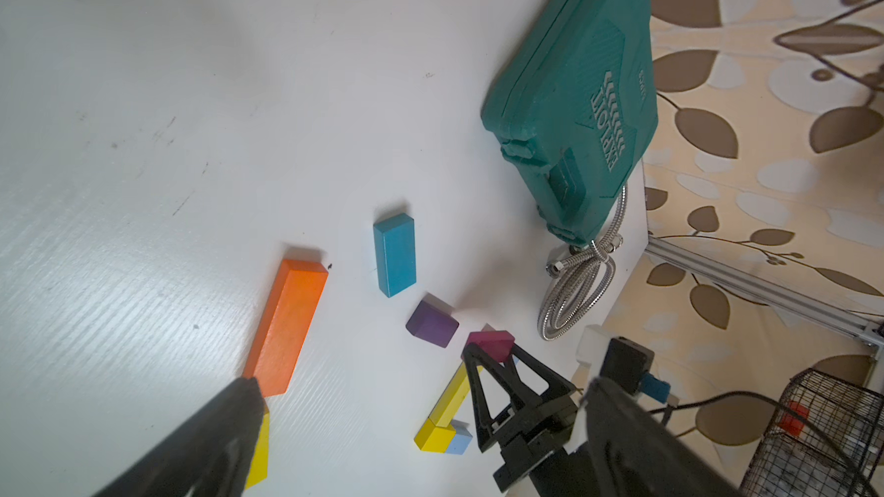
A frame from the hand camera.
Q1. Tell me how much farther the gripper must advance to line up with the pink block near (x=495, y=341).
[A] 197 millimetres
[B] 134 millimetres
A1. A

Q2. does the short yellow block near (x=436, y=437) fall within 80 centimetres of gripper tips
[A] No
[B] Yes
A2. B

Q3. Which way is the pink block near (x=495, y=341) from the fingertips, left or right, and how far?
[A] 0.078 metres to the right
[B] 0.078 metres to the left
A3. A

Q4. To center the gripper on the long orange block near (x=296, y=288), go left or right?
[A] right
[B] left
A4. B

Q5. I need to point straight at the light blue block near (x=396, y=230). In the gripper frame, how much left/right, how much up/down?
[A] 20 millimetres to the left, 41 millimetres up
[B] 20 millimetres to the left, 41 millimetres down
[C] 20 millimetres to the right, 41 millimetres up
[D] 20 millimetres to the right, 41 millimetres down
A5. B

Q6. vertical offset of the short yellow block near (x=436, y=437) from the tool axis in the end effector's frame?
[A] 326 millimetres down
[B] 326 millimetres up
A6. A

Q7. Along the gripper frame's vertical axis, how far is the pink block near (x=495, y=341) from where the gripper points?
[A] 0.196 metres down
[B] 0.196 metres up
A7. A

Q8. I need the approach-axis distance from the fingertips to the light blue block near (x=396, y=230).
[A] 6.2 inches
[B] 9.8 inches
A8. A

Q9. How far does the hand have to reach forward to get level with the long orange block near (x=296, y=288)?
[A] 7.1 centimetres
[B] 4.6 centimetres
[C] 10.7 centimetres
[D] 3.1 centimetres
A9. C

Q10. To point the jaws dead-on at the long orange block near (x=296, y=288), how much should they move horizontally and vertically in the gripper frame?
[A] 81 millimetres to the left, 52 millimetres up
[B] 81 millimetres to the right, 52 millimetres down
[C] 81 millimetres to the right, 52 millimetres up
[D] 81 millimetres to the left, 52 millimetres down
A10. D

